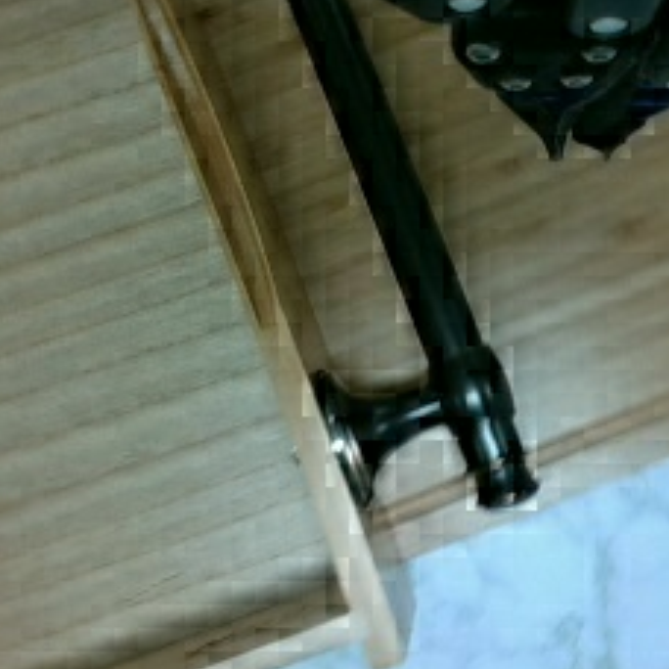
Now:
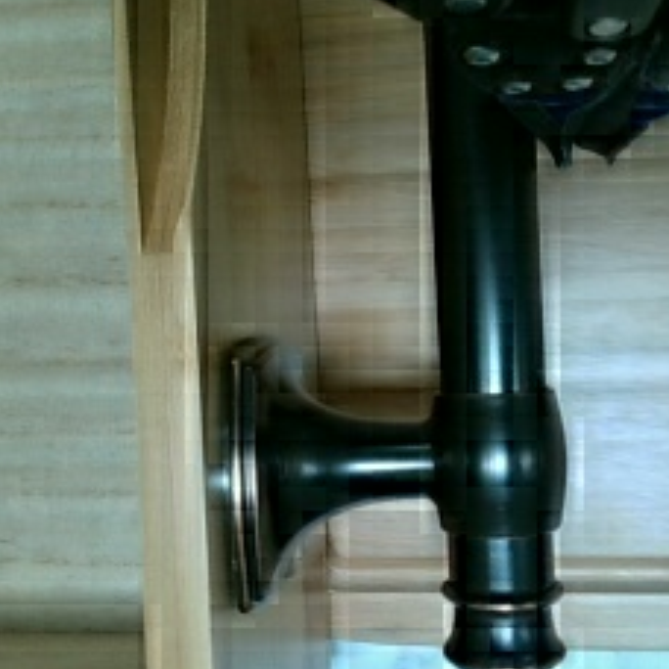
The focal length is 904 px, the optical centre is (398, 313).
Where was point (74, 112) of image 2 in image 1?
[32, 329]
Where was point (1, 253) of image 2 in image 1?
[8, 431]
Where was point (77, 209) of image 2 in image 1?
[50, 387]
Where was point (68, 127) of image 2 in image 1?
[31, 339]
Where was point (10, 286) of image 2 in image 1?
[20, 450]
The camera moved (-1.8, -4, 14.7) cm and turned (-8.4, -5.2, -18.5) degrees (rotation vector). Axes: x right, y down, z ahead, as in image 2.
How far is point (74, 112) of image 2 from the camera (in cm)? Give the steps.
Same point in image 1: (32, 329)
Lens distortion: small
Without the rotation = (32, 329) rotated by (8.4, 5.2, 18.5) degrees = (152, 97)
Shift in x = 152 − 74 = 78 px
Pixels from centre = 152 − 398 = -246 px
Depth = (focal length × move right − pixels from centre × move ahead) ÷ shift = (904 × (-1.8) − (-246) × 14.7) ÷ 78 = (-1627.2 − (-3616.2)) ÷ 78 = 1989 ÷ 78 = 25.5 cm
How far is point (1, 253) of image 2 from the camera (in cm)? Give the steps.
Same point in image 1: (8, 431)
Lens distortion: small
Without the rotation = (8, 431) rotated by (8.4, 5.2, 18.5) degrees = (105, 186)
Shift in x = 105 − 1 = 104 px
Pixels from centre = 105 − 398 = -293 px
Depth = (focal length × move right − pixels from centre × move ahead) ÷ shift = (904 × (-1.8) − (-293) × 14.7) ÷ 104 = (-1627.2 − (-4307.1)) ÷ 104 = 2679.9 ÷ 104 = 25.8 cm
